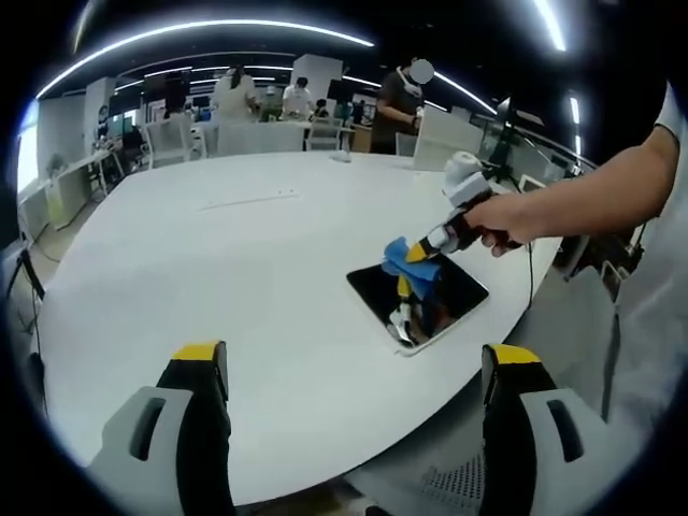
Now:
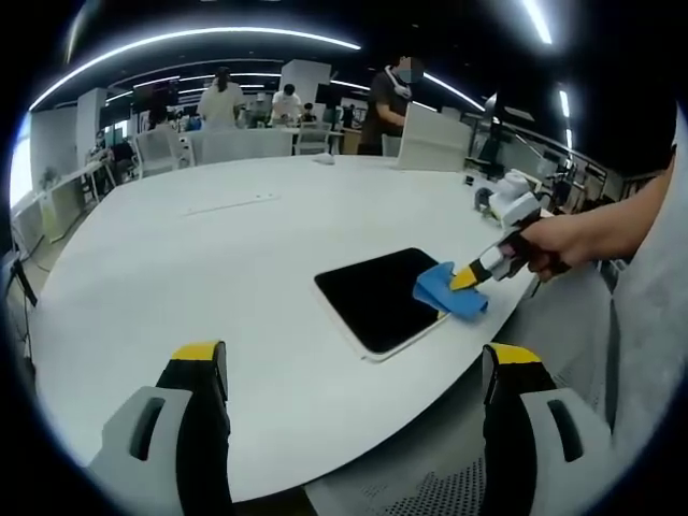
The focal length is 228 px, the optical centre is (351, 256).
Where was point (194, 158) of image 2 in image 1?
[205, 150]
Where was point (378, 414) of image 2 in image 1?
[413, 403]
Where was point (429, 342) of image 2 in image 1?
[453, 338]
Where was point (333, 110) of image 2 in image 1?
[344, 106]
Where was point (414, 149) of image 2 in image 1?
[428, 150]
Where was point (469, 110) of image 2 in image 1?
[480, 111]
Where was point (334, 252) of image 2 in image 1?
[361, 250]
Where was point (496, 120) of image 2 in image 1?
[508, 124]
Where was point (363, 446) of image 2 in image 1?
[401, 433]
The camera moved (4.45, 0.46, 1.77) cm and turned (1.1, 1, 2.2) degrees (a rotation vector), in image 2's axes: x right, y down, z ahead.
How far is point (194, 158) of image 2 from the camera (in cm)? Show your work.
In image 1: (205, 150)
Lens distortion: too large to triangulate
Depth by eye ≈ 147.7 cm
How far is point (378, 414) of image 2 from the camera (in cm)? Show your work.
In image 1: (413, 403)
Lens distortion: too large to triangulate
Depth by eye ≈ 19.2 cm
